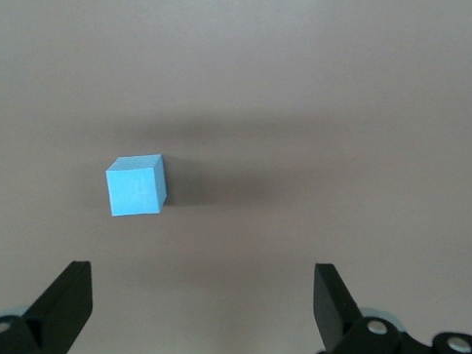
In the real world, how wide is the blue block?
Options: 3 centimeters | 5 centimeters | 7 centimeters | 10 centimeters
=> 7 centimeters
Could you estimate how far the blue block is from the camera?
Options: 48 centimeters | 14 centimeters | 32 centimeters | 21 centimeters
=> 48 centimeters
